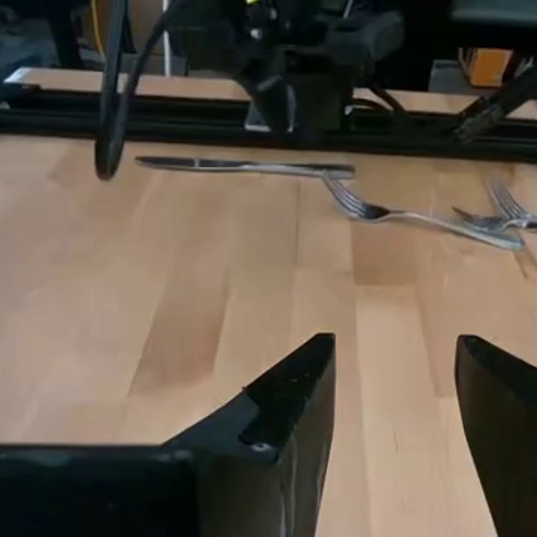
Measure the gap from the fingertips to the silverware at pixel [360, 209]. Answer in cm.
33.9

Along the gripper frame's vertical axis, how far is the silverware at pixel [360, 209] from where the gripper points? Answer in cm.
4.0 down

